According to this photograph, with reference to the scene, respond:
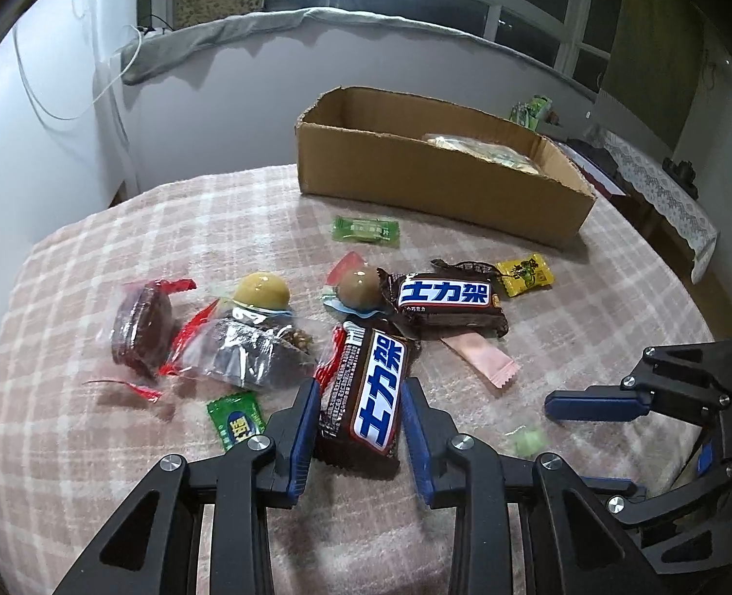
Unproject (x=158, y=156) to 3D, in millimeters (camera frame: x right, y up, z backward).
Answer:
(-480, 335, -516)

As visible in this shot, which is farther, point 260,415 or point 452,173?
point 452,173

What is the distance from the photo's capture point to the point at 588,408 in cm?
11.2

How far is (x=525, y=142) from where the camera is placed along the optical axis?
0.986 feet

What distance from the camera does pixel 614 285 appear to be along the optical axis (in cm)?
21.6

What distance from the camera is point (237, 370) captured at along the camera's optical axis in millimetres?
120

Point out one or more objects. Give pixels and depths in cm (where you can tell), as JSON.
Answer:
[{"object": "cardboard box", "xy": [444, 190], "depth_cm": 21.3}, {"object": "pale packet", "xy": [483, 153]}, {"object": "pink checked tablecloth", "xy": [123, 239], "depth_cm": 19.1}]

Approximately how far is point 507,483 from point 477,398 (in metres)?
0.080

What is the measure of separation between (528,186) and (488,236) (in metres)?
0.056

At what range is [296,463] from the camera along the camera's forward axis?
0.072 meters

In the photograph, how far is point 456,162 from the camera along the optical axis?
0.625 feet

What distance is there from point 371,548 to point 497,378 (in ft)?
0.332

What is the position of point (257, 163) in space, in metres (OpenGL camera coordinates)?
(-0.260, 0.327, -0.643)

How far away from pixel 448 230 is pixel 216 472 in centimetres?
22.0

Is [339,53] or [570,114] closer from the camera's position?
[339,53]

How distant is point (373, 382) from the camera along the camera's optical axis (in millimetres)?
121

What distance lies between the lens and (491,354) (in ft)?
0.496

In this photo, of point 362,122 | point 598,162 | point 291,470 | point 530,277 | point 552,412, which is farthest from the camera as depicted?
point 598,162
